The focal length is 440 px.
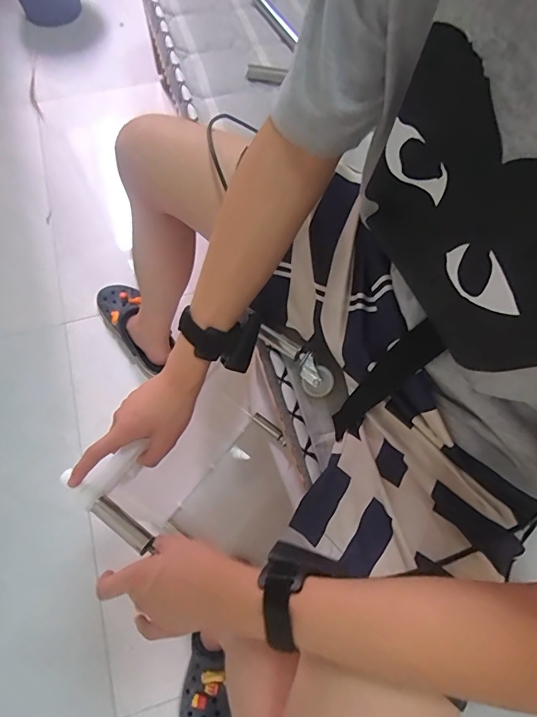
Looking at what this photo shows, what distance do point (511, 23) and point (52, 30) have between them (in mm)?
1789

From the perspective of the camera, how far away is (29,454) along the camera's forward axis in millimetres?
945

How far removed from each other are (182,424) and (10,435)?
0.67m

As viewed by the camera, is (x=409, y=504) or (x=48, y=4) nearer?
(x=409, y=504)

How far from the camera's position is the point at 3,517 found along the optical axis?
0.89m

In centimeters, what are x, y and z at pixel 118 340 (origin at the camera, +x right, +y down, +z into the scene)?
(-33.3, -4.0, 98.6)

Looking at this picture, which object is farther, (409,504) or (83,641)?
(83,641)

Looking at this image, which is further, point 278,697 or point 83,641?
point 83,641

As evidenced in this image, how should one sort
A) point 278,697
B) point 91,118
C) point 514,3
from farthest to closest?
point 91,118 > point 278,697 > point 514,3

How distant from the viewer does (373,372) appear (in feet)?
1.42

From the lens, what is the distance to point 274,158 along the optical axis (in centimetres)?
36.7

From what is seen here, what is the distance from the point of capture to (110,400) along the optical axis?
3.057ft

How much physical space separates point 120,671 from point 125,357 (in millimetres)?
578

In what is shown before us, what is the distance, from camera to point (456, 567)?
1.161 ft

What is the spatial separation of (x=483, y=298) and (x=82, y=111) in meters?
1.37

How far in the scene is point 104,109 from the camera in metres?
1.28

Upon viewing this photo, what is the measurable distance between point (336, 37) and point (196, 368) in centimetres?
30.5

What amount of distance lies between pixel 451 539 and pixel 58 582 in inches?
30.33

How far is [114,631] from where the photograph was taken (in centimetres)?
78.1

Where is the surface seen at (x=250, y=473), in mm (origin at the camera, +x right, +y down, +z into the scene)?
(-51, 321, 1235)

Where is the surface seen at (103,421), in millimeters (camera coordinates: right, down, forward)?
(-340, 129, 914)

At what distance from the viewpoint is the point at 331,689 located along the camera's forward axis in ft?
1.20

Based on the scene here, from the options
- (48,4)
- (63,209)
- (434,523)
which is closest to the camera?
(434,523)
